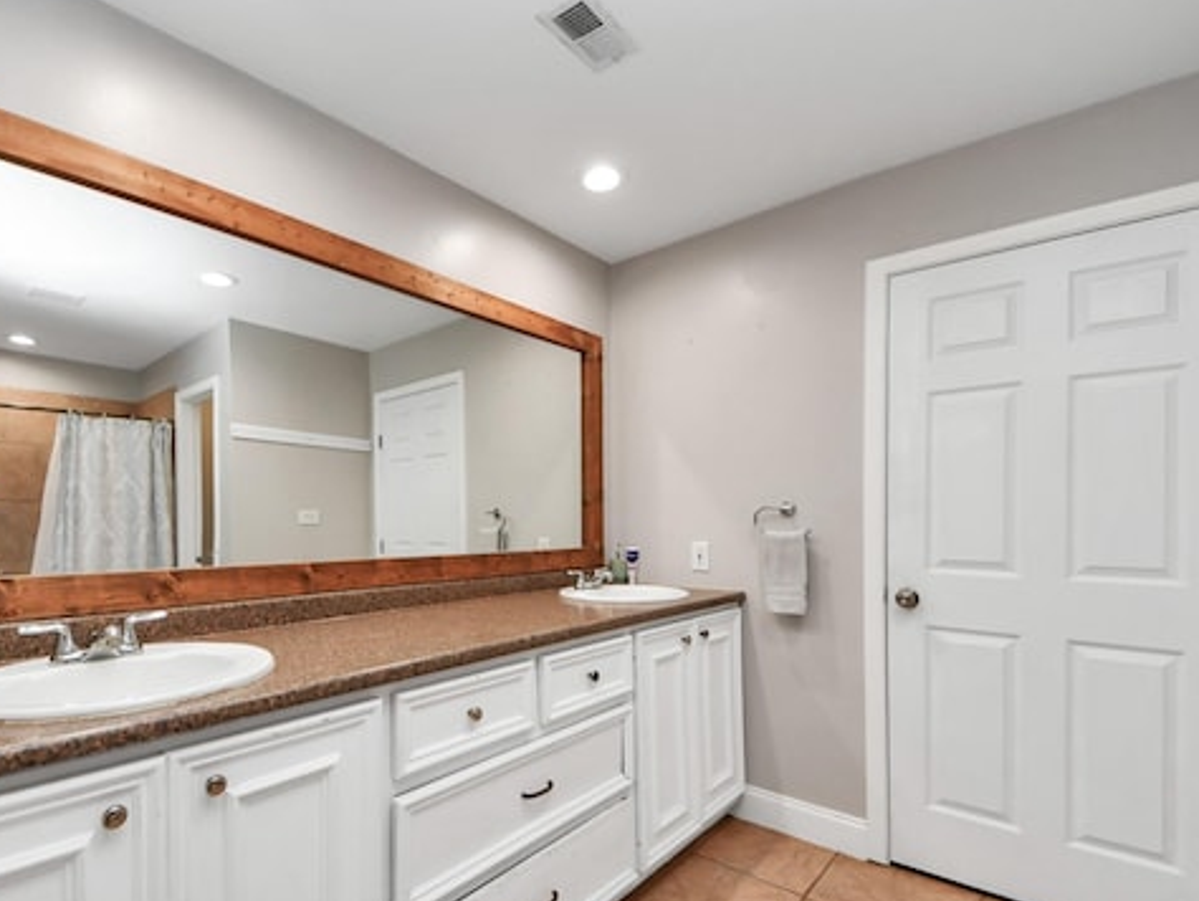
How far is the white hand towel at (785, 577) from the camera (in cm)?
223.0
